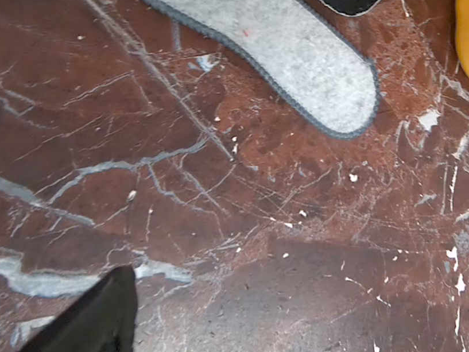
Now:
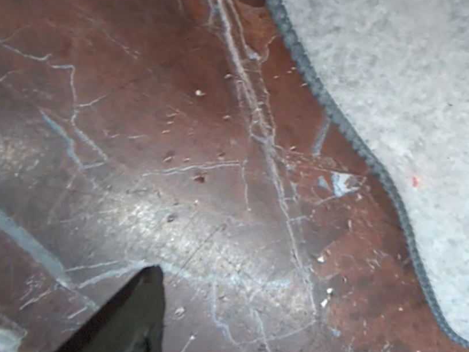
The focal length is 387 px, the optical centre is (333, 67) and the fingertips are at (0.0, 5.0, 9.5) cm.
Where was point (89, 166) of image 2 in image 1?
[23, 112]
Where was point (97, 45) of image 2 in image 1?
out of view
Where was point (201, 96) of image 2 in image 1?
[83, 39]
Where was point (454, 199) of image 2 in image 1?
[281, 39]
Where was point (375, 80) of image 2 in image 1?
out of view
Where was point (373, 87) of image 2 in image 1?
out of view
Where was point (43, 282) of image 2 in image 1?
[21, 209]
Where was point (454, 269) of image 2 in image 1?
[308, 86]
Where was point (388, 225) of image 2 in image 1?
[252, 78]
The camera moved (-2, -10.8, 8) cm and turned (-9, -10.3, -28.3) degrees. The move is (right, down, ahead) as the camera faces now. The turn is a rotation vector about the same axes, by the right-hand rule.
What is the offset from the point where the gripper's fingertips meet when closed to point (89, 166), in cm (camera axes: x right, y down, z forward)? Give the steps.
In image 1: (23, 112)
Lens distortion: small
Corrected for the turn = (23, 112) rotated by (9, 10.3, 28.3) degrees = (144, -71)
Disparity in y = -71 − 166 = -237 px
Pixels from centre = -71 − 67 = -138 px
Depth = (focal length × move down − pixels from centre × move ahead) / disparity = (387 × (-10.8) − (-138) × 8) / (-237) = (-4179.6 − (-1104)) / (-237) = -3075.6 / (-237) = 13.0 cm
Right of the camera ≈ -8.2 cm
Down from the camera ≈ 3.1 cm
From the fingertips = (right, down, depth) − fingertips = (-8.2, 3.1, 13.0) − (0.0, 5.0, 9.5) = (-8.2, -1.9, 3.5) cm
Between the fingers? no
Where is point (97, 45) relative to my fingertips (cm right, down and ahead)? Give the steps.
In image 1: out of view, so can't triangulate
Estimated depth ≈ 12.4 cm
Right of the camera = (x − centre x) × depth / focal length = (97 − 333) × 12.4 / 387 = -7.6 cm
Down from the camera = (y − centre y) × depth / focal length = (45 − 67) × 12.4 / 387 = -0.7 cm
From the fingertips = (right, down, depth) − fingertips = (-7.6, -0.7, 12.4) − (0.0, 5.0, 9.5) = (-7.6, -5.7, 2.9) cm
Between the fingers? no
